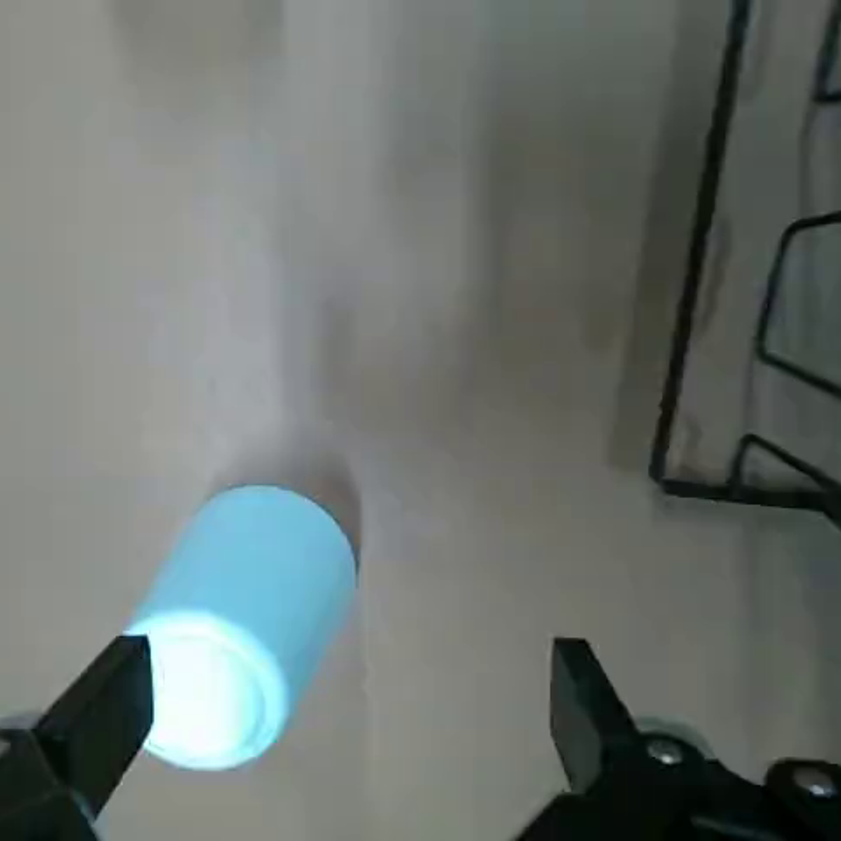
Operator: can u tell if the light blue cup @ 249,614 is left or right of gripper
A: left B: right
Robot: A
Operator: Q: in the end effector's frame, how should the end effector translate to align with the cup holder @ 810,491?
A: 15.8 centimeters right and 1.7 centimeters up B: 15.8 centimeters left and 1.7 centimeters up
Robot: A
Operator: Distance the end effector must still advance to come level with the cup holder @ 810,491?
A: 9.3 centimeters B: 4.3 centimeters
Robot: A
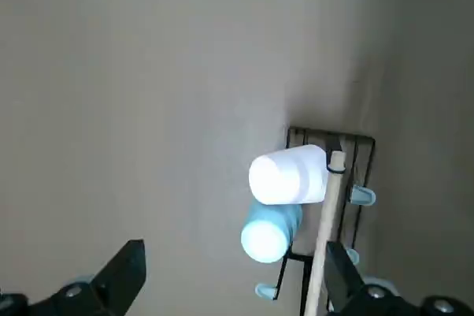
Operator: can u tell if the cup holder @ 326,213 is left or right of gripper
A: left B: right
Robot: B
Operator: Distance the end effector must still advance to come level with the light blue cup @ 269,232?
A: 27.3 centimeters B: 56.4 centimeters C: 19.0 centimeters D: 39.2 centimeters
Robot: C
